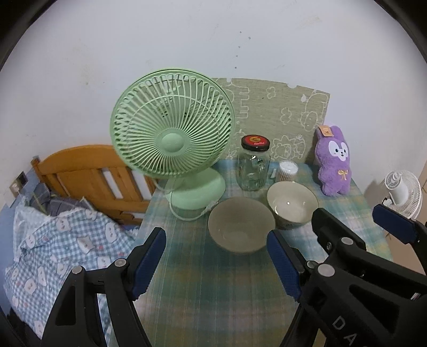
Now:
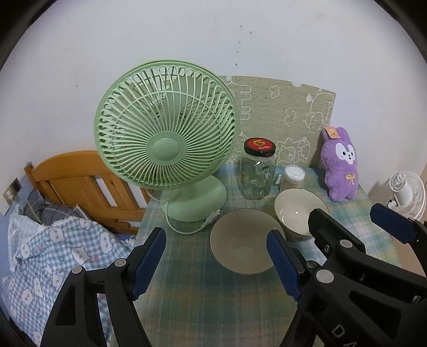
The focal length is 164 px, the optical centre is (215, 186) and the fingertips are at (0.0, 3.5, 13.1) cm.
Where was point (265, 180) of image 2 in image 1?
[260, 172]
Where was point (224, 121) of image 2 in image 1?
[221, 120]
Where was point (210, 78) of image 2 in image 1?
[210, 83]
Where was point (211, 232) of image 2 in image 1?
[209, 217]
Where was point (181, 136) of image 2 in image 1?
[185, 132]
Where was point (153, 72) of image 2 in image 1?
[162, 78]
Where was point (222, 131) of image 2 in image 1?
[220, 129]
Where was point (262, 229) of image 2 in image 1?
[256, 217]
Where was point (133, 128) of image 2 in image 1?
[145, 124]
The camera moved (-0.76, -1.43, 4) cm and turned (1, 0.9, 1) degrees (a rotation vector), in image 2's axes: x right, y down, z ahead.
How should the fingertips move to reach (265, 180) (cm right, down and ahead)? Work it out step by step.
Same point in image 1: (260, 172)
Lens distortion: small
With the camera's turn undone = (260, 172) rotated by (-1, -0.9, -1) degrees = (257, 174)
Shift in x = 257 - 265 = -8 px, too small to triangulate
Depth by eye ≈ 35.7 cm
Right of the camera ≈ 11.2 cm
Down from the camera ≈ -1.3 cm
From the fingertips = (right, down, depth) - fingertips = (11.2, -1.3, 35.7) - (0.0, 3.5, 13.1) = (11.2, -4.8, 22.6) cm
Would closing now pinch that exact spot? no
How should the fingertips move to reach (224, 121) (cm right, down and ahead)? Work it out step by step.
Same point in image 1: (221, 120)
Lens distortion: small
With the camera's turn undone = (221, 120) rotated by (-1, -0.9, -1) degrees = (217, 123)
Shift in x = 217 - 224 = -7 px, too small to triangulate
Depth by eye ≈ 20.6 cm
Right of the camera ≈ 1.2 cm
Down from the camera ≈ -8.6 cm
From the fingertips = (right, down, depth) - fingertips = (1.2, -8.6, 20.6) - (0.0, 3.5, 13.1) = (1.2, -12.1, 7.5) cm
Would closing now pinch that exact spot? no
